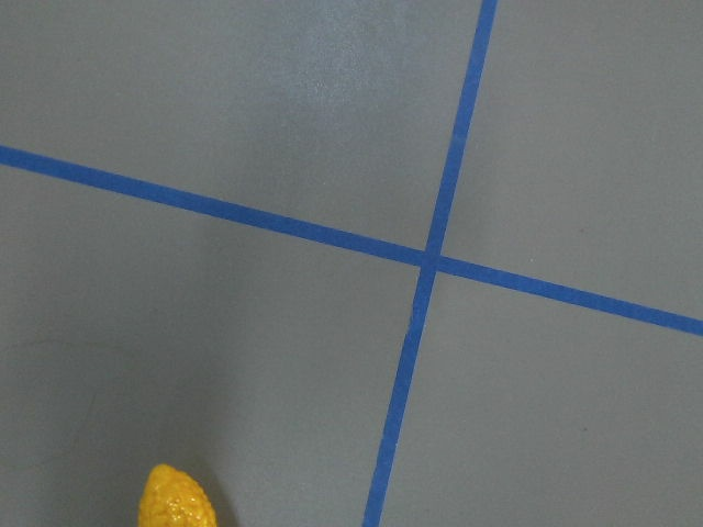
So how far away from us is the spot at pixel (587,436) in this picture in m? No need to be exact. 0.32 meters
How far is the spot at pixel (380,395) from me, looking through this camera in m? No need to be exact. 0.30 meters
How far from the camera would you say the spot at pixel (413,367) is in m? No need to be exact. 0.30 meters
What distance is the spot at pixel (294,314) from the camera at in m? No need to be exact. 0.29 meters
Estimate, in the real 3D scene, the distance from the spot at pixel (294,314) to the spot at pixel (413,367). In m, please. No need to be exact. 0.08 meters
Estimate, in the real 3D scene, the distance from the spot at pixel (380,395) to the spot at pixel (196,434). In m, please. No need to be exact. 0.11 meters
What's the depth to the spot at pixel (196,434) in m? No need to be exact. 0.28 meters
